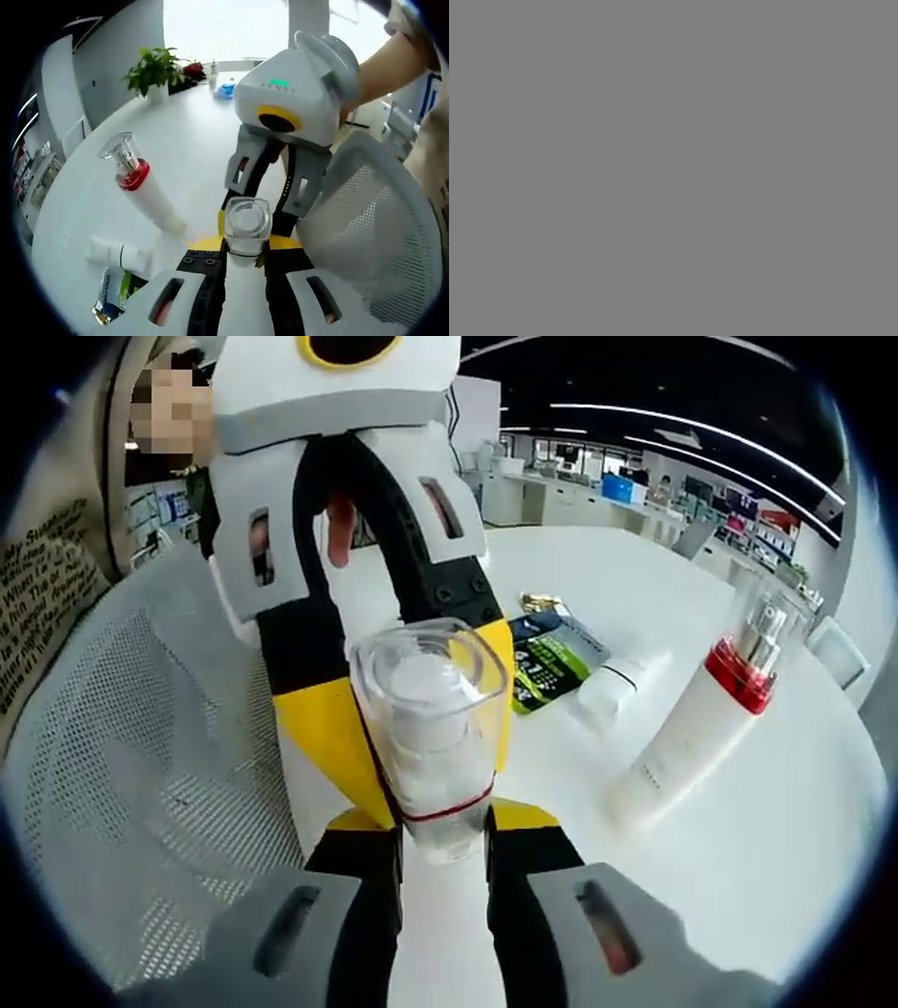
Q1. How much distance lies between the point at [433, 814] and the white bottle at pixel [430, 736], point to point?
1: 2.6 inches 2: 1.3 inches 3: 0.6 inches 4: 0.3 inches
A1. 2

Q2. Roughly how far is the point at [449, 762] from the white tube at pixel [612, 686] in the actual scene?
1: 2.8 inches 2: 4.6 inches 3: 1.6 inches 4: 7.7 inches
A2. 4

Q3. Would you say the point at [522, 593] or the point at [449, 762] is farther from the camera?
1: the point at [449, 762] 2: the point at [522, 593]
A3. 2

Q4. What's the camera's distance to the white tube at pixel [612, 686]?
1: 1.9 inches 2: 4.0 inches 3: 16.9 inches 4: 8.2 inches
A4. 4

